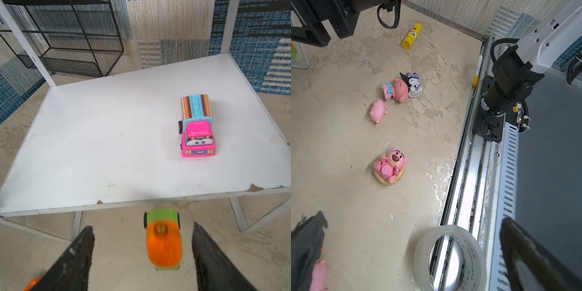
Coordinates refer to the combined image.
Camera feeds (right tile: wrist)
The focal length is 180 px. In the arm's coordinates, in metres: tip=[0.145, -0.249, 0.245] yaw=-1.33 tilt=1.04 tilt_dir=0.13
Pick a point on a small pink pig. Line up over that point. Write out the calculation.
Small pink pig: at (319, 275)
Where the gripper would land: (385, 241)
Offset right in the image ≈ -0.086 m
Offset up in the image ≈ -0.036 m
Image right, in the arm's axes = (cos(yaw), sin(yaw)) = (cos(-1.33), sin(-1.33)) = (0.238, -0.971)
Image up, in the arm's axes = (-sin(yaw), cos(yaw)) = (0.971, 0.238)
Move = offset right · image right + offset up · image up = -0.086 · (0.238, -0.971) + (-0.036) · (0.971, 0.238) = (-0.055, 0.075) m
Target = tip + move = (0.145, -0.249) + (-0.055, 0.075) = (0.090, -0.174) m
Length of the move = √((-0.055)² + 0.075²) = 0.093 m
Already lined up (within 0.02 m)? 0.093 ≥ 0.02, so no
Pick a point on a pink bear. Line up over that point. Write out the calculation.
Pink bear: at (390, 165)
Where the gripper would land: (385, 241)
Offset right in the image ≈ 0.000 m
Offset up in the image ≈ 0.105 m
Image right, in the arm's axes = (cos(yaw), sin(yaw)) = (cos(-1.33), sin(-1.33)) = (0.238, -0.971)
Image up, in the arm's axes = (-sin(yaw), cos(yaw)) = (0.971, 0.238)
Move = offset right · image right + offset up · image up = 0.000 · (0.238, -0.971) + 0.105 · (0.971, 0.238) = (0.102, 0.025) m
Target = tip + move = (0.145, -0.249) + (0.102, 0.025) = (0.247, -0.224) m
Length of the move = √(0.102² + 0.025²) = 0.105 m
Already lined up (within 0.02 m)? 0.105 ≥ 0.02, so no
